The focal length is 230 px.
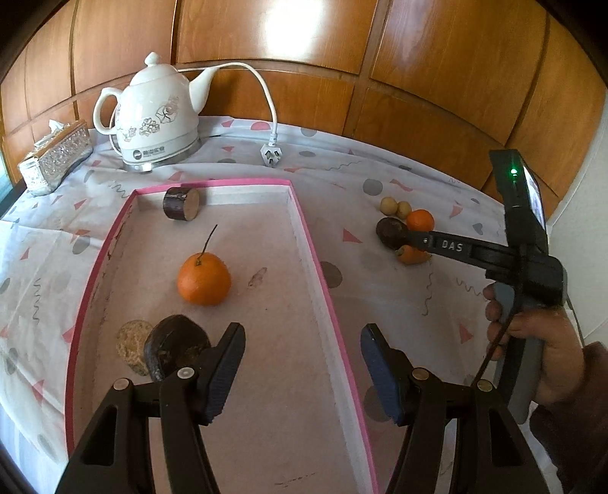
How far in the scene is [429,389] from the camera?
0.205 feet

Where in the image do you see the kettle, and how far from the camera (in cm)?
(155, 113), 23.4 cm

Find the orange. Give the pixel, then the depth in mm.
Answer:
(204, 279), 150 mm

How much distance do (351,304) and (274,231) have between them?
0.10m

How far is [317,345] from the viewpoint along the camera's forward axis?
164 mm

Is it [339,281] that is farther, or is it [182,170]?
[182,170]

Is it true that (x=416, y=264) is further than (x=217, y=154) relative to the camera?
No

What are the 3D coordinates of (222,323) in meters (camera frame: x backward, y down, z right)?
(-0.162, 0.044, -0.059)

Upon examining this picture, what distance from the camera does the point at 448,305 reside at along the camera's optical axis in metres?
0.22

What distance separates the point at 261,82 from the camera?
0.878ft

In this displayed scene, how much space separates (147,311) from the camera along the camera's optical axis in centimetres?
15.4

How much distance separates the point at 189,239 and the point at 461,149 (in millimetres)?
554

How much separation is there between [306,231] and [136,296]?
0.522 feet

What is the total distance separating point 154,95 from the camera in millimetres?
218

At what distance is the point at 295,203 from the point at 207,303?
0.13 metres

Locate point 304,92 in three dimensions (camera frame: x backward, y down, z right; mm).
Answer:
(-354, -327, 5)

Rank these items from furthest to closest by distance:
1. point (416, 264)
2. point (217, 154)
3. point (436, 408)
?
point (217, 154) → point (416, 264) → point (436, 408)

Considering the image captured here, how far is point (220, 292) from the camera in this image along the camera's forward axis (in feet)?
0.53

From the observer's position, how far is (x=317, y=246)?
23.4 centimetres
